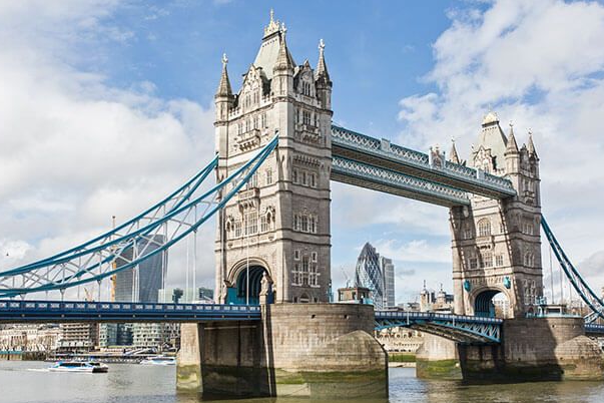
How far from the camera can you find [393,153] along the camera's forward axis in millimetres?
70176

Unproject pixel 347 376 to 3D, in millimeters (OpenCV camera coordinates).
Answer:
(2949, 11434, 50794)

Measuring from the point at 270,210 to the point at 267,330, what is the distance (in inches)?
414

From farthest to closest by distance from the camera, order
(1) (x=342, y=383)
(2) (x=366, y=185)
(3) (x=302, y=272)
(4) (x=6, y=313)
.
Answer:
(2) (x=366, y=185)
(3) (x=302, y=272)
(1) (x=342, y=383)
(4) (x=6, y=313)

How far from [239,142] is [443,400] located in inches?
996

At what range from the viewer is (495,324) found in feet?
252

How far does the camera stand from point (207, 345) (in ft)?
194

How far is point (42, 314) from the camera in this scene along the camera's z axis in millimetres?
44361

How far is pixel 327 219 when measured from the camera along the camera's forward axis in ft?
203

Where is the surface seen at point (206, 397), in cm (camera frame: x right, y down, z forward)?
(-665, 1368, 5423)

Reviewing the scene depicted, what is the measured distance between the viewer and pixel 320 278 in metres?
61.0

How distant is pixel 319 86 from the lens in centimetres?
6348

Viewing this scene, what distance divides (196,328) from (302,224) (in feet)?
37.9

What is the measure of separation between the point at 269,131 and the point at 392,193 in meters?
18.8

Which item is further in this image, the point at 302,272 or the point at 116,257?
the point at 302,272

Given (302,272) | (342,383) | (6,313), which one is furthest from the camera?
(302,272)

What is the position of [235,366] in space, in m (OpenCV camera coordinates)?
(-4.74, 11.80, 55.62)

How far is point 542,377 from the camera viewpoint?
74729 millimetres

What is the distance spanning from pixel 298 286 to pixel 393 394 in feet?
35.5

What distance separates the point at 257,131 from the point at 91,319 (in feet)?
71.3

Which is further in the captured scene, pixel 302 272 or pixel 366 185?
pixel 366 185

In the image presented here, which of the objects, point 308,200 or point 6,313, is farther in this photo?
point 308,200

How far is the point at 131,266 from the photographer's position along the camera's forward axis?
48.5 m
